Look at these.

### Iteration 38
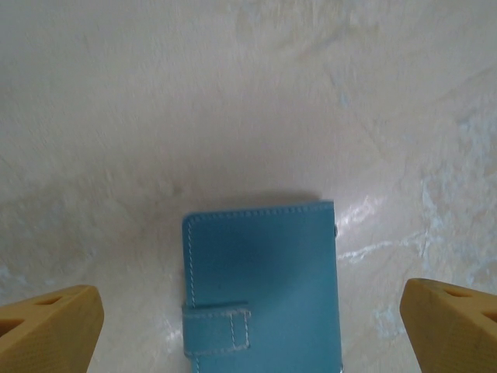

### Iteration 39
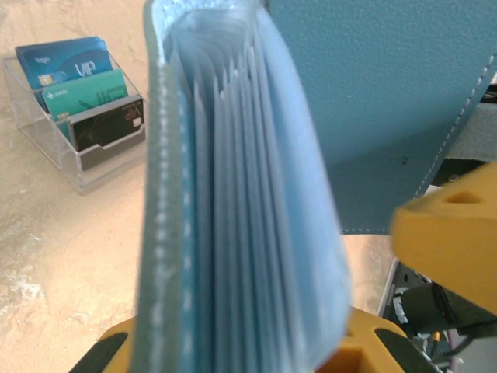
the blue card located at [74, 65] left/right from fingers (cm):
left 17
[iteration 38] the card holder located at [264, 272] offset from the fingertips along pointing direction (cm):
4
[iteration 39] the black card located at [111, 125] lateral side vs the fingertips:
left
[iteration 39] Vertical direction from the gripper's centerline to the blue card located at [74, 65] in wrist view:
up
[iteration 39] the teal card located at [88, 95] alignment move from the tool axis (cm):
left 16, then up 2
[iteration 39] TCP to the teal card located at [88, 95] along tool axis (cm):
24
